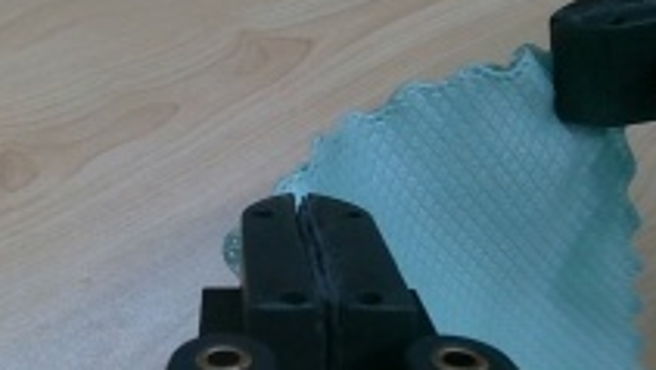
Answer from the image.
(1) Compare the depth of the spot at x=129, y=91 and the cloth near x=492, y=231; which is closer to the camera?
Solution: The cloth near x=492, y=231
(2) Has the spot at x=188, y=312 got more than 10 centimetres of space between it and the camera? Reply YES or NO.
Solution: YES
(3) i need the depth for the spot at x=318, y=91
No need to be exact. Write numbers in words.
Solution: Twenty-five centimetres
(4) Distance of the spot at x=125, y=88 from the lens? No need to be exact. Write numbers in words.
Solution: Twenty-two centimetres
